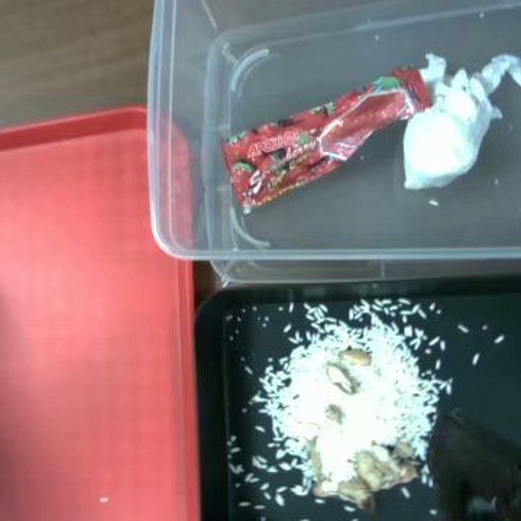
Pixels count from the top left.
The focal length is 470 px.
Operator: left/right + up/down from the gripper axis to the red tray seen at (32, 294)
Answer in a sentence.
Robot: The in-plane displacement from the gripper axis to the red tray seen at (32, 294) amounts to 5.6 inches left and 4.5 inches down.
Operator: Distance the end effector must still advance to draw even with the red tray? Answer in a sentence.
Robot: I'd say 10.3 inches.
